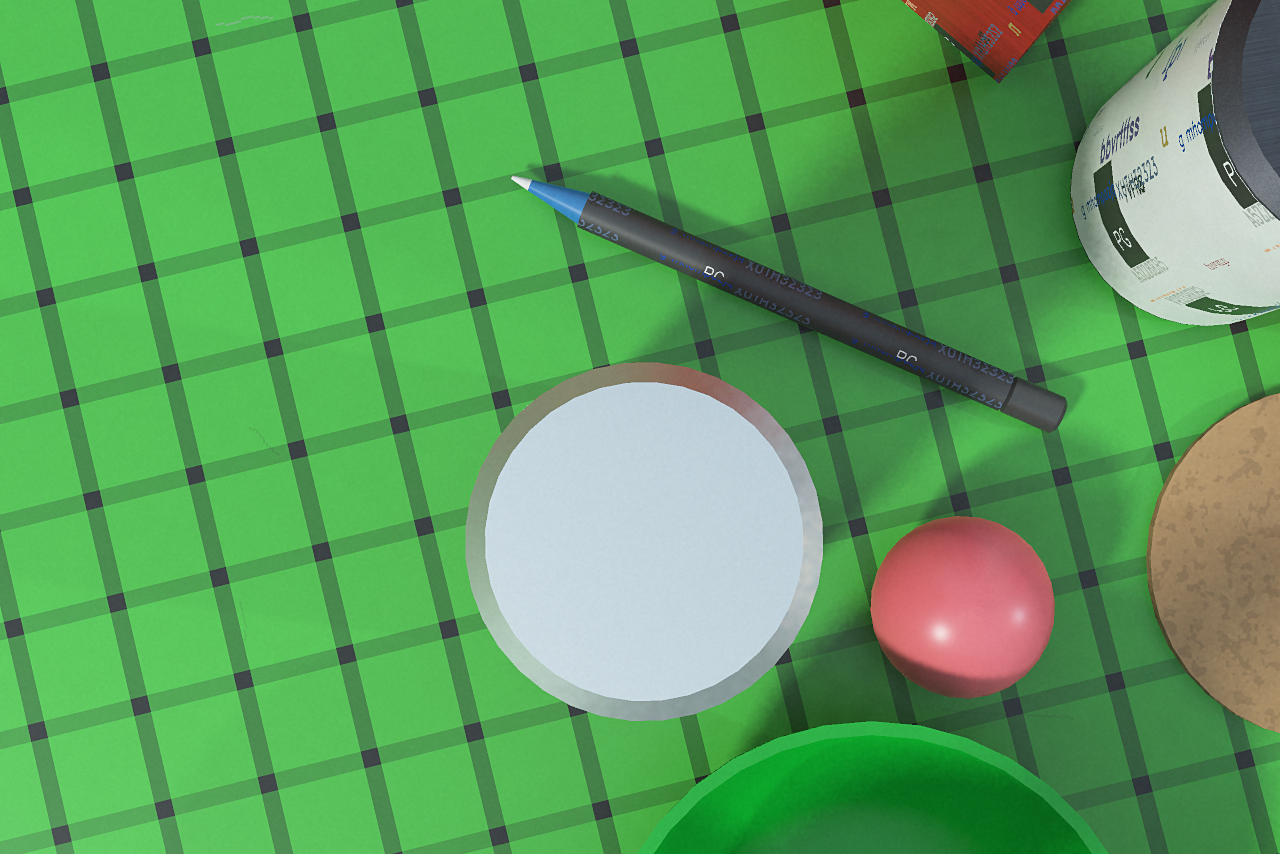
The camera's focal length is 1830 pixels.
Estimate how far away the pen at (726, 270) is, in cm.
45.1
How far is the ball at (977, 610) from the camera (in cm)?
42.0
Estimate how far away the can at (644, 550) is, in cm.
33.3
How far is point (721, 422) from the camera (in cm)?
33.4
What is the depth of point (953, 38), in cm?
45.6
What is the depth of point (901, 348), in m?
0.447
